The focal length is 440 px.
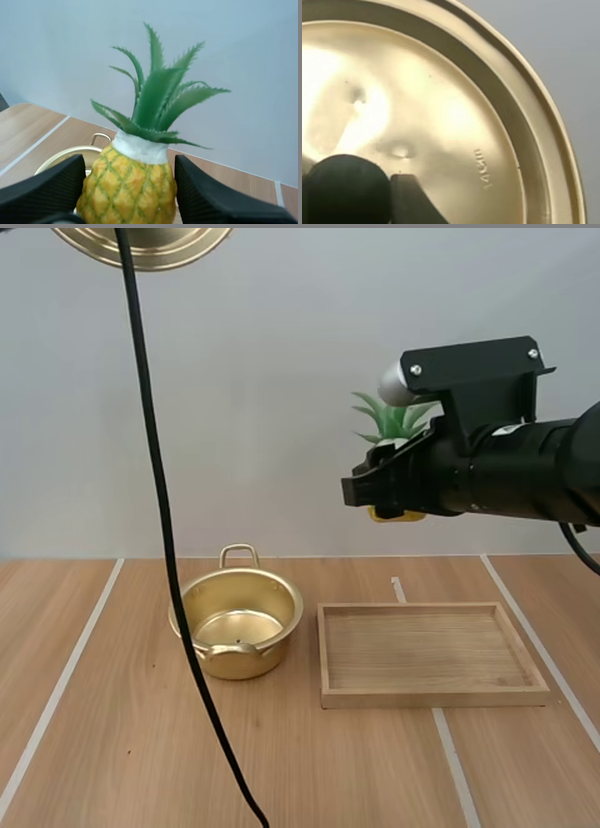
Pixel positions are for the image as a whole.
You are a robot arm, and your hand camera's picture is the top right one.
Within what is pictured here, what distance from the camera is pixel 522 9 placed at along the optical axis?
37.7 centimetres

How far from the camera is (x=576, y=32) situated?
38.9cm

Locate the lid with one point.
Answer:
[310, 74]

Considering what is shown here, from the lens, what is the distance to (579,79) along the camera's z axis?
0.391 meters

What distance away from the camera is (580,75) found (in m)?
0.391
